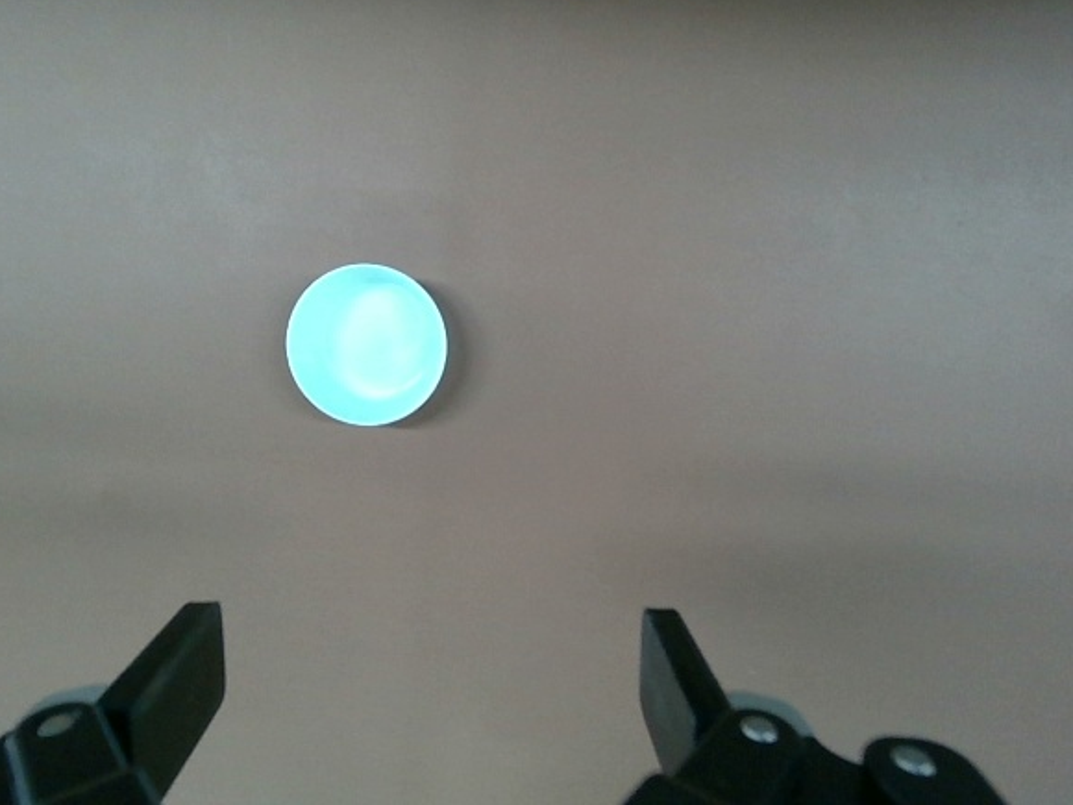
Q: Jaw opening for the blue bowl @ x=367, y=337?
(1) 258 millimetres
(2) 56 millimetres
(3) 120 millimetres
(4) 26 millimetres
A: (3)
